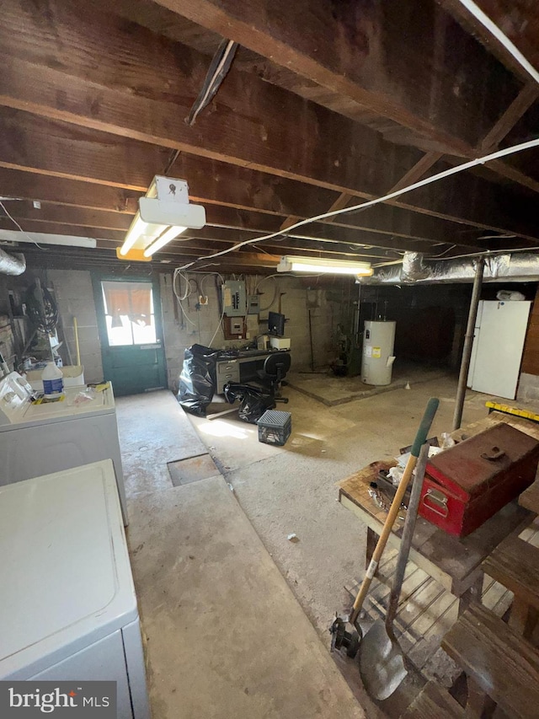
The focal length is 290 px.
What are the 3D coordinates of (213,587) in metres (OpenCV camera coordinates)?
(-0.33, 1.34, 1.71)

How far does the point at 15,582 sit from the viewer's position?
784mm

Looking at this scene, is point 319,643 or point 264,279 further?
point 264,279

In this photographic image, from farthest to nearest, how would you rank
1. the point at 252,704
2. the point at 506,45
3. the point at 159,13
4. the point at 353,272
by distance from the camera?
the point at 353,272 > the point at 252,704 > the point at 159,13 > the point at 506,45

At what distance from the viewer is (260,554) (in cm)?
192

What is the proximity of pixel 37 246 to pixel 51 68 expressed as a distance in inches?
113

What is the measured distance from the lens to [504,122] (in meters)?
0.87

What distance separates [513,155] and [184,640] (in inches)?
102

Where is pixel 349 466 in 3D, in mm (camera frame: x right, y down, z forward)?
(820, 1090, 2965)

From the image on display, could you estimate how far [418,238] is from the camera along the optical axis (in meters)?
2.21

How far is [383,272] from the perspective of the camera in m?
4.32

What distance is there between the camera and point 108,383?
2.43 metres

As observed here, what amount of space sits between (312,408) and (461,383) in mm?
2020

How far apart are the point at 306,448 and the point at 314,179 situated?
110 inches

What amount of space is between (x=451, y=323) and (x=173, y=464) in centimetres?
673

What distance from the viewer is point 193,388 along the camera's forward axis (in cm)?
427

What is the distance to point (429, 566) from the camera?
3.75 feet

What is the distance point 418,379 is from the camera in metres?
5.80

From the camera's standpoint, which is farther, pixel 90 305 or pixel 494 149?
pixel 90 305

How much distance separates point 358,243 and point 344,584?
7.88 feet

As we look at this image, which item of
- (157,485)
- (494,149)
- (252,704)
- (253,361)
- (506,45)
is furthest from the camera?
(253,361)

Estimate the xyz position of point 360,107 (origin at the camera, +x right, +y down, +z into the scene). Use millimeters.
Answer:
(301, -836, 966)

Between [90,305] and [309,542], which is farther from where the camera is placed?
[90,305]
